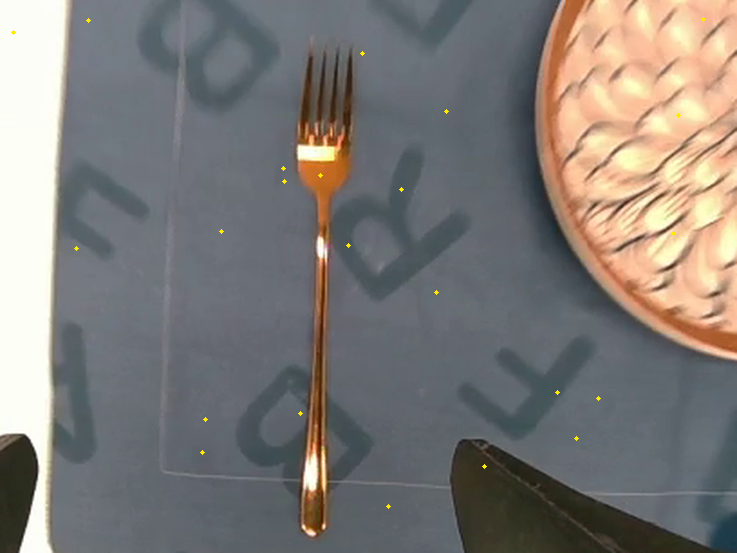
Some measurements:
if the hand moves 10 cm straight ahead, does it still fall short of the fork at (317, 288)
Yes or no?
Yes.
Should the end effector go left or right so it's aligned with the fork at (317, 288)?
right
